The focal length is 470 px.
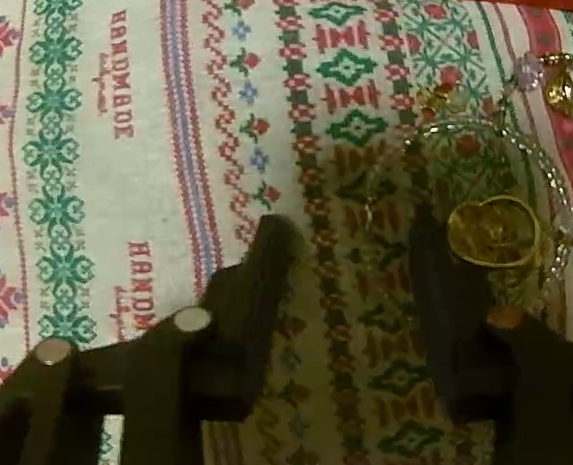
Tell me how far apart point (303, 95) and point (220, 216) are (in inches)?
1.59

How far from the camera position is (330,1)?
0.418 feet

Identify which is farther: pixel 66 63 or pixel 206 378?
pixel 66 63

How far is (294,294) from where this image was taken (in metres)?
0.12

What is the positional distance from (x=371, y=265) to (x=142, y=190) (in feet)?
0.21

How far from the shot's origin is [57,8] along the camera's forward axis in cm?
12.9

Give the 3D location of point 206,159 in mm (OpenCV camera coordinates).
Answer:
(-22, -19, 126)

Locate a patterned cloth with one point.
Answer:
[77,63]

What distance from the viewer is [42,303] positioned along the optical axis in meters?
0.13

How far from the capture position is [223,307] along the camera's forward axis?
0.304 ft

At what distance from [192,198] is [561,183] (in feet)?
0.35

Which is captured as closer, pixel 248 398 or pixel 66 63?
pixel 248 398

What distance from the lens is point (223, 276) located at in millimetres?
102

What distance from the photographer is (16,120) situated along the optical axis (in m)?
0.13

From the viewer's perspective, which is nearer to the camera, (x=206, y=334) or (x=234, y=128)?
(x=206, y=334)

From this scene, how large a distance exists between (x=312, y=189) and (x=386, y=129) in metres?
0.03

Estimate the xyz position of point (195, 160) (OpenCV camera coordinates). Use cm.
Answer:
(-2.5, -1.9, 12.6)

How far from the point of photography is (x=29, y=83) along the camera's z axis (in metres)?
0.13
